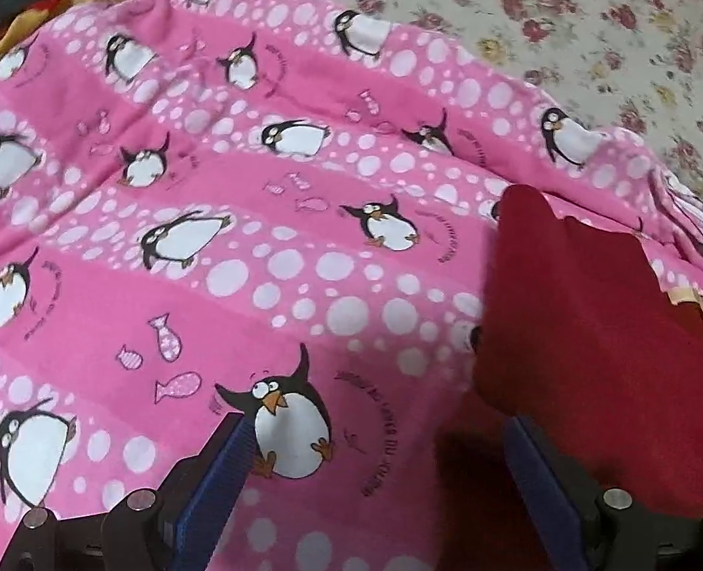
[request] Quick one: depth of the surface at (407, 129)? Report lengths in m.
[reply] 0.316 m
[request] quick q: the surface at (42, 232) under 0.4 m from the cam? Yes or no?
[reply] yes
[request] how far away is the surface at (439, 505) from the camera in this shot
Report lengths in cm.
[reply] 13.0 cm
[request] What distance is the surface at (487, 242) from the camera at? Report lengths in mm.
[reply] 250 mm
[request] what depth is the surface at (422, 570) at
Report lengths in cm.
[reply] 11.3 cm
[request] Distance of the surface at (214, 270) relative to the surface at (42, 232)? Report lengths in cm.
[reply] 14.6 cm
